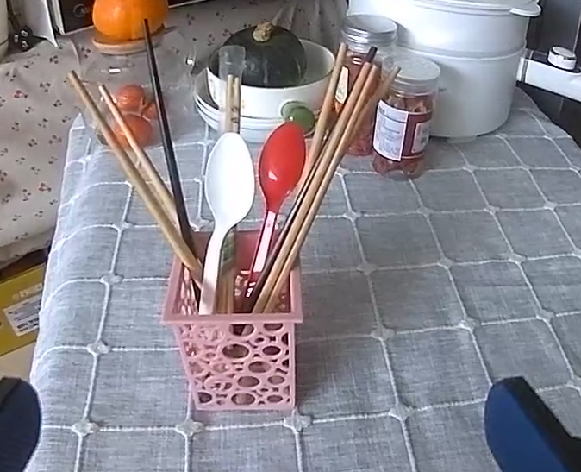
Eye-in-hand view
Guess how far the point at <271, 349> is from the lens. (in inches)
11.9

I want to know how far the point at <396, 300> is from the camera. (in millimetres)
420

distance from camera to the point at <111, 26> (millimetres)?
491

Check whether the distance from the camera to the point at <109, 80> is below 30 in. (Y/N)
Y.

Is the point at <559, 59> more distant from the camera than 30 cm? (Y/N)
Y.

